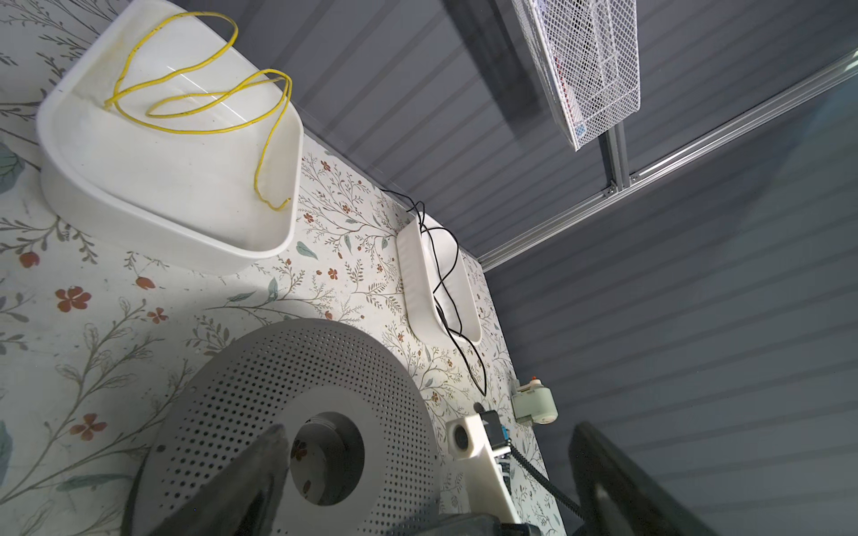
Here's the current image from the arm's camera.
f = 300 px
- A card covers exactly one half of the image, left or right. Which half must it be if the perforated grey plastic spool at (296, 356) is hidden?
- Left.
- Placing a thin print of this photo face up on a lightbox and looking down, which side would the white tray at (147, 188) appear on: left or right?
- Left.
